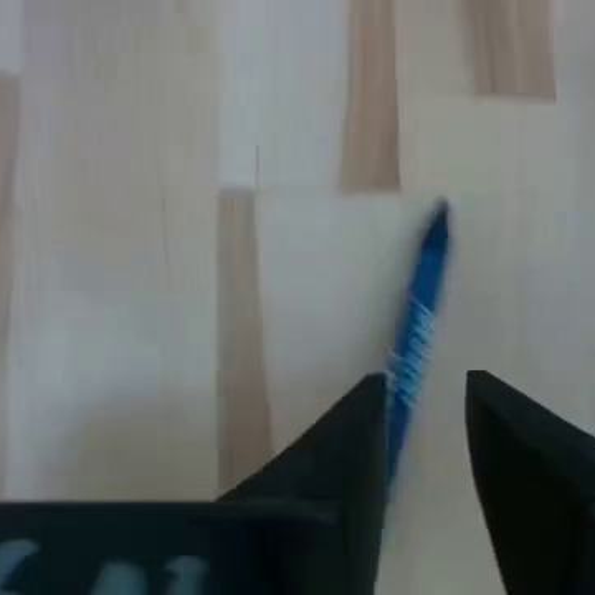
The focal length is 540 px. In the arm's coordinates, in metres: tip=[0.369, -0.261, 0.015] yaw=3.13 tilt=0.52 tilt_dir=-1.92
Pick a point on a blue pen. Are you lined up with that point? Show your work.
Blue pen: pixel (407, 362)
Where the gripper would land: (407, 394)
Error right in the image ≈ 0.000 m
Error up in the image ≈ 0.007 m
Image right, in the arm's axes = (cos(yaw), sin(yaw)) = (cos(3.13), sin(3.13)) = (-1.000, 0.012)
Image up, in the arm's axes = (-sin(yaw), cos(yaw)) = (-0.012, -1.000)
Move = error right × image right + error up × image up = 0.000 × (-1.000, 0.012) + 0.007 × (-0.012, -1.000) = (0.000, -0.007) m
Goal = tip + move = (0.369, -0.261) + (0.000, -0.007) = (0.369, -0.268) m
Length of the move = √(0.000² + (-0.007)²) = 0.007 m
Lined up (within 0.02 m)? 0.007 < 0.02, so yes
